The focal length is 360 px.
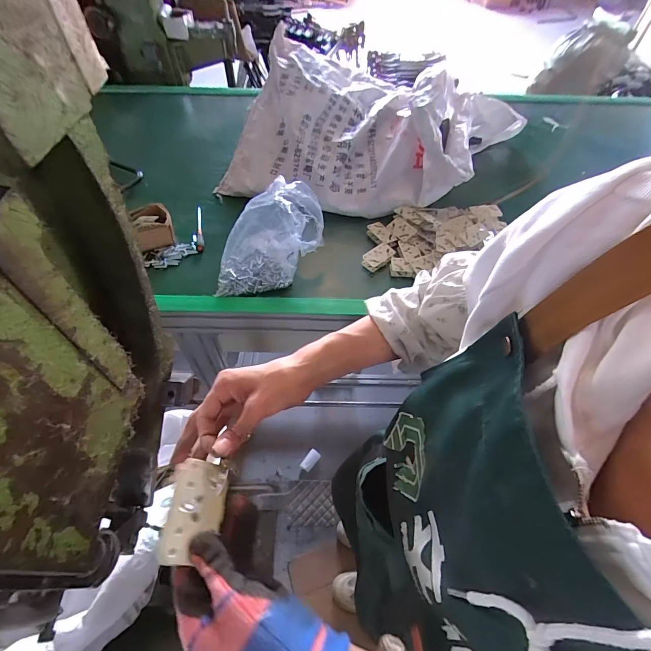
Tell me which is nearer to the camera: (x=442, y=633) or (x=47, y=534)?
(x=47, y=534)

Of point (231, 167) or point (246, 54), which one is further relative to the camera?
point (246, 54)

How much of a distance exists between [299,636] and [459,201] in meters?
1.278

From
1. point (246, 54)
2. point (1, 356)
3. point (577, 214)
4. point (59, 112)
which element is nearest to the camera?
point (1, 356)

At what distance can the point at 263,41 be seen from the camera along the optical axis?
1.980 meters

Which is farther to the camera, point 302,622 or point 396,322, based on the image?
point 396,322

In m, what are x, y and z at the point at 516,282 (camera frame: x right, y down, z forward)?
(0.127, -0.029, 0.238)

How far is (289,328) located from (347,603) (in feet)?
2.994

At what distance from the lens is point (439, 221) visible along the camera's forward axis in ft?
2.872

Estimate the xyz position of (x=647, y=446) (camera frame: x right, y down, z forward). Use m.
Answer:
(0.158, 0.059, 0.175)

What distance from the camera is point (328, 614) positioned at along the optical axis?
1.096 m

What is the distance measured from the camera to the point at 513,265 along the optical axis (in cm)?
23.6

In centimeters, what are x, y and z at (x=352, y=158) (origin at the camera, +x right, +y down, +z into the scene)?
(7.2, -44.0, 94.2)

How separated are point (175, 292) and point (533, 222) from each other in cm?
70.5

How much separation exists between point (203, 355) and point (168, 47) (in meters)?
1.509

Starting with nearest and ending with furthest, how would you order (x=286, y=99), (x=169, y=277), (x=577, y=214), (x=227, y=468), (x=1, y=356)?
(x=1, y=356)
(x=577, y=214)
(x=227, y=468)
(x=169, y=277)
(x=286, y=99)

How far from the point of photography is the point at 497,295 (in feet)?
0.820

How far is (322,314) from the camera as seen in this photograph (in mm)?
756

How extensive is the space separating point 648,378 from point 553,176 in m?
1.532

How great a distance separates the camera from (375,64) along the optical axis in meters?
1.921

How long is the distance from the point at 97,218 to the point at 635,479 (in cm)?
31.0

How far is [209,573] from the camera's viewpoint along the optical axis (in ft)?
0.892

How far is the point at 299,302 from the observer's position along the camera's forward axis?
2.477 feet
